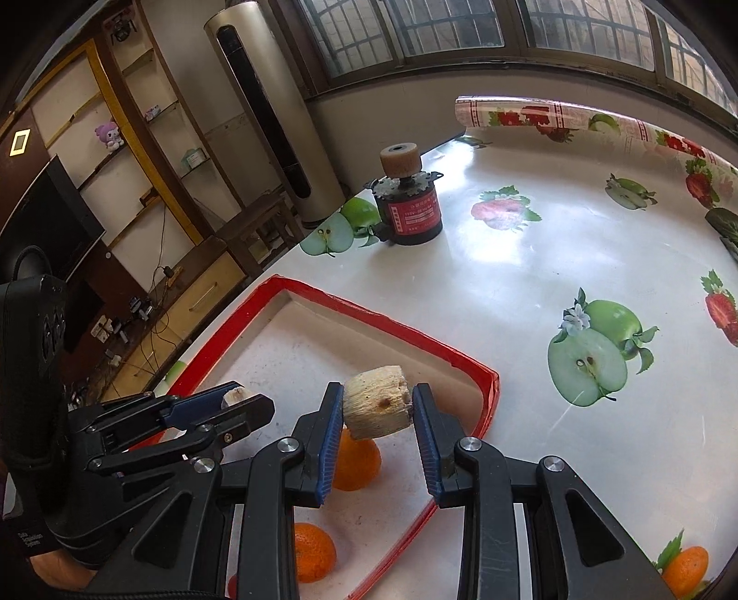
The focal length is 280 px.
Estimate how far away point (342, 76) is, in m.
1.326
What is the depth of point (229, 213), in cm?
167.8
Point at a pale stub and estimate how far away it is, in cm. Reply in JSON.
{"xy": [377, 406], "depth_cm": 11.0}
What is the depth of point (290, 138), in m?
1.405
